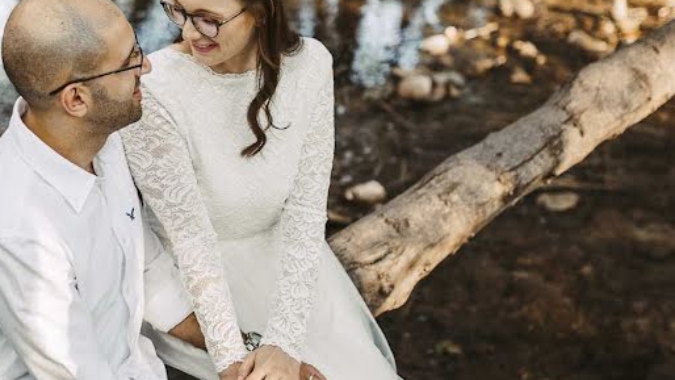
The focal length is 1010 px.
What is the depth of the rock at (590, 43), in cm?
714.1
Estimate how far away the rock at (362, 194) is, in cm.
515.2
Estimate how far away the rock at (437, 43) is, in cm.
702.3
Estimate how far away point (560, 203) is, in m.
5.28
